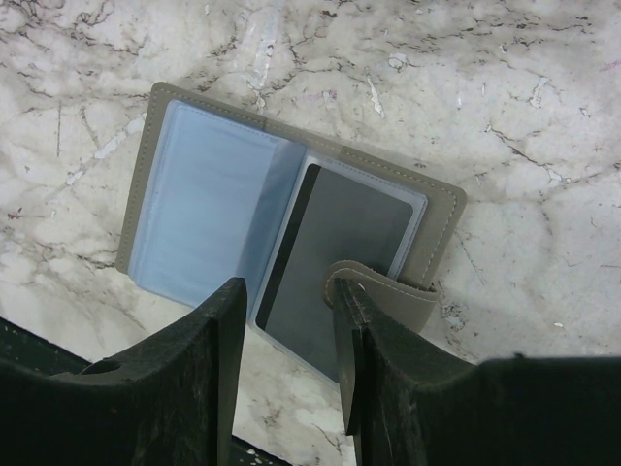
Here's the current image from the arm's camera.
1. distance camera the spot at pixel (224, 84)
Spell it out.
twenty-one centimetres
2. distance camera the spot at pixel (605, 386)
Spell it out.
three centimetres
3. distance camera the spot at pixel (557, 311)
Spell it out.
eighteen centimetres
